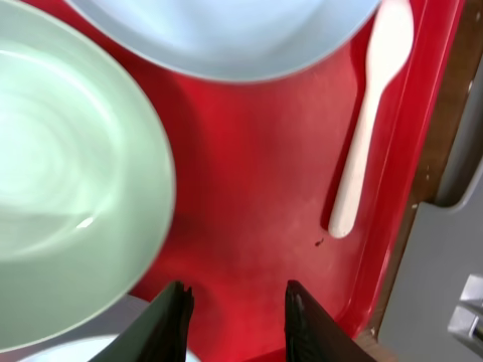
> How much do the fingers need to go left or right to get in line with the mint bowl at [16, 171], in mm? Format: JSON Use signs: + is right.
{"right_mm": -93}
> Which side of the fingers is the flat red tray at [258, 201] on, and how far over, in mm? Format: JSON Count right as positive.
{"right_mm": 13}
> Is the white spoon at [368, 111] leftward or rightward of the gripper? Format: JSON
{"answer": "right"}
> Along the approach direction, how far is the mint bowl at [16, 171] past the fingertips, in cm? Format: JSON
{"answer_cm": 5}
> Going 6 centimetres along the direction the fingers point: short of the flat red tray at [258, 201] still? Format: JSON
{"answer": true}
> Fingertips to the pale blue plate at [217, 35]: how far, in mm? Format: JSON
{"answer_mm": 115}
